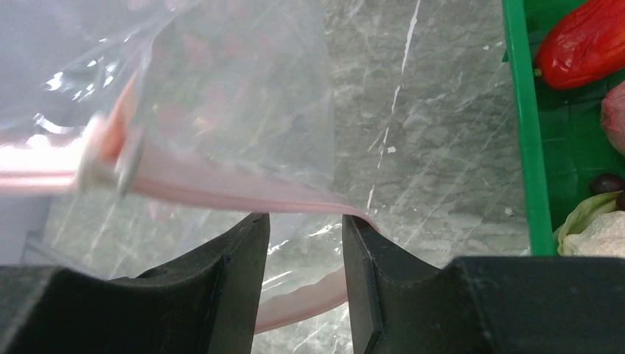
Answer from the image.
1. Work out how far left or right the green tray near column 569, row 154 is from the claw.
20.4 centimeters to the right
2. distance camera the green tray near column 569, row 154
25.0 centimeters
